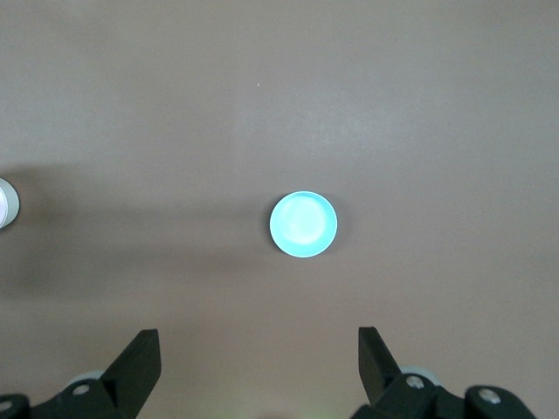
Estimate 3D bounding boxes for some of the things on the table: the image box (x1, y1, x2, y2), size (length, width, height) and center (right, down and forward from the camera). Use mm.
1. light blue round lid: [270, 191, 337, 258]; [115, 115, 29]; [44, 27, 623] mm

